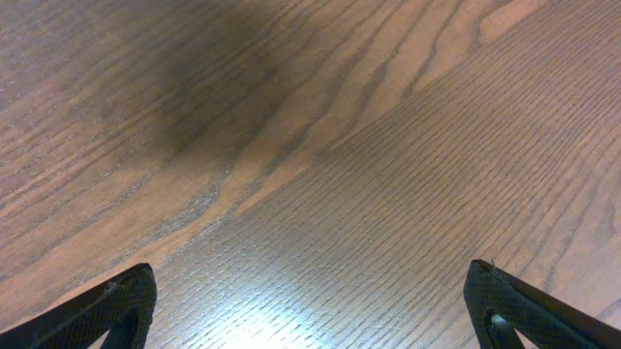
Say which is nearer to the lens: the spot at pixel (135, 58) or the spot at pixel (553, 275).
Answer:
spot at pixel (135, 58)
Check: the spot at pixel (328, 26) nearer than 9.6 centimetres to camera? Return a boolean.
Answer:
false
Distance from the spot at pixel (448, 242) to the spot at pixel (83, 271) (centimeters)? Just the number.
Answer:
23.7
What distance is there between the spot at pixel (553, 275) and the spot at pixel (135, 58) (centimeters)? Just the number.
Answer:
33.1
